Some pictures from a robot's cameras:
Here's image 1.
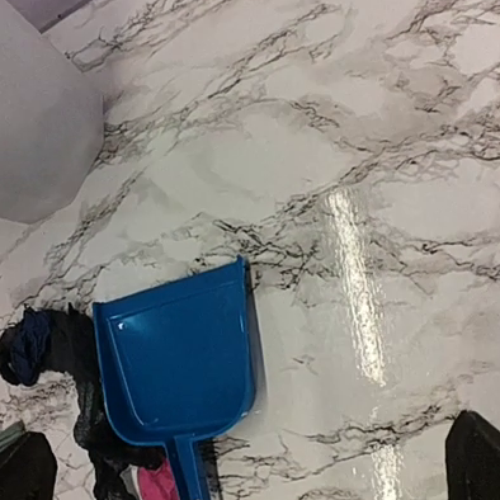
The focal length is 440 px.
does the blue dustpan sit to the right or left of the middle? left
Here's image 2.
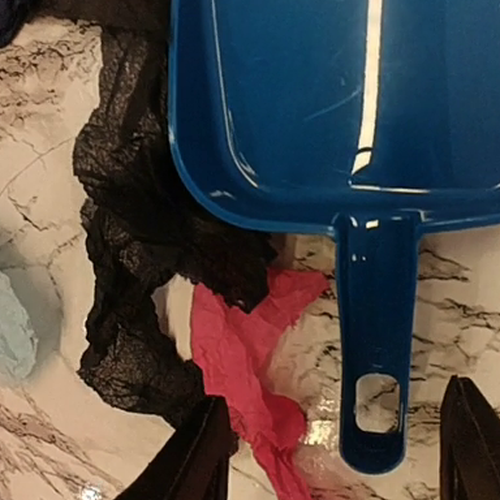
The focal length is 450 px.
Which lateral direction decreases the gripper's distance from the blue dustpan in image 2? right
